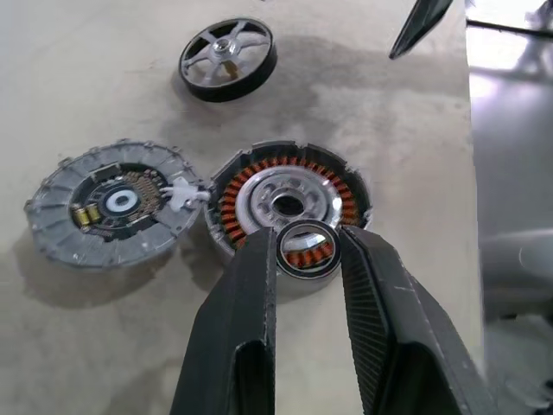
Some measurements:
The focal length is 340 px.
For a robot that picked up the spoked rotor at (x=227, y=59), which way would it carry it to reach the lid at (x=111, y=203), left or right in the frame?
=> left
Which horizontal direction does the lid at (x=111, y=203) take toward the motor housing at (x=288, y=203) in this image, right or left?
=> right
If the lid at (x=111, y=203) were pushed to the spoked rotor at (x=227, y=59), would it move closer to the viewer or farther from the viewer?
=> farther
